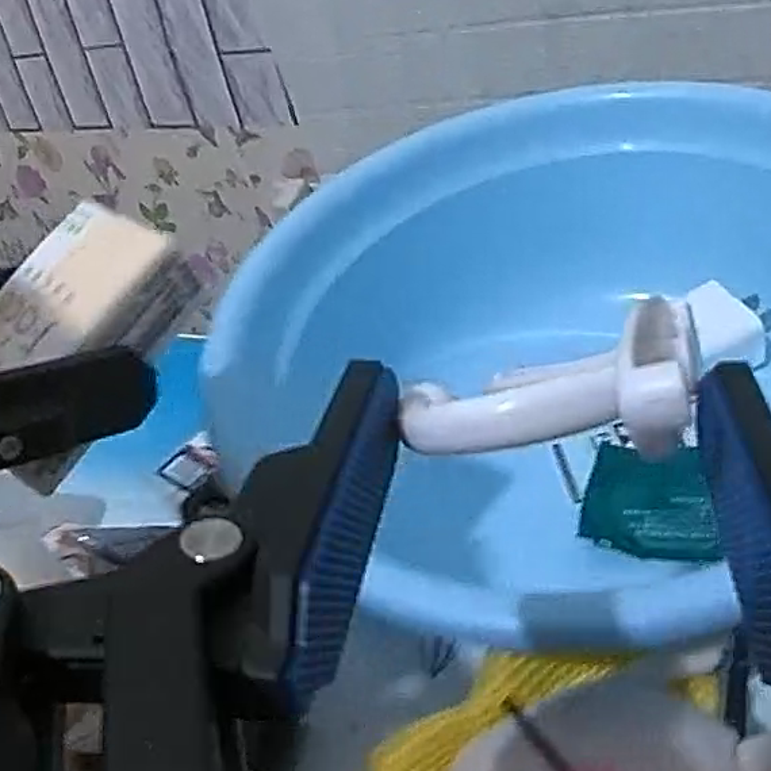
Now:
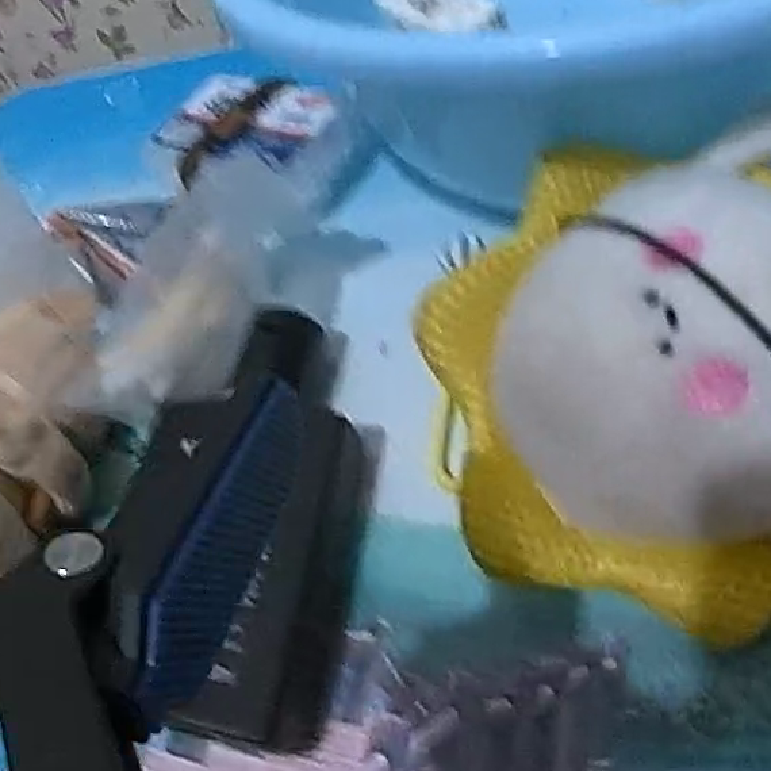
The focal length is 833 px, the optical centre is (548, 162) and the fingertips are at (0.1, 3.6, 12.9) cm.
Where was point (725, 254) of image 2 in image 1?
out of view
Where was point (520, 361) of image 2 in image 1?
out of view
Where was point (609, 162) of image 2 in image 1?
[558, 662]
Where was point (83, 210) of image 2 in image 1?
[89, 534]
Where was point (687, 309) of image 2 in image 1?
out of view
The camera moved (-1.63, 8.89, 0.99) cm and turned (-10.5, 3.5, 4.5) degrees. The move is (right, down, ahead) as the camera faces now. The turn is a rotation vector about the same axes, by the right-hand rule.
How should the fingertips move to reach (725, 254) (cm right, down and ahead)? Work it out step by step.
In image 1: out of view, so can't triangulate
Depth ≈ 15.1 cm
Right of the camera = (x - centre x) · depth / focal length = (725 - 548) · 15.1 / 833 = 3.2 cm
Down from the camera = (y - centre y) · depth / focal length = (254 - 162) · 15.1 / 833 = 1.7 cm
Offset = (right, down, depth) - fingertips = (3.2, 1.7, 15.1) - (0.1, 3.6, 12.9) = (3.1, -1.9, 2.2) cm
Between the fingers? no
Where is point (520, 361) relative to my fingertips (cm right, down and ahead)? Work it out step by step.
In image 1: out of view, so can't triangulate
Depth ≈ 15.8 cm
Right of the camera = (x - centre x) · depth / focal length = (520 - 548) · 15.8 / 833 = -0.5 cm
Down from the camera = (y - centre y) · depth / focal length = (361 - 162) · 15.8 / 833 = 3.8 cm
Offset = (right, down, depth) - fingertips = (-0.5, 3.8, 15.8) - (0.1, 3.6, 12.9) = (-0.6, 0.2, 2.9) cm
Between the fingers? no
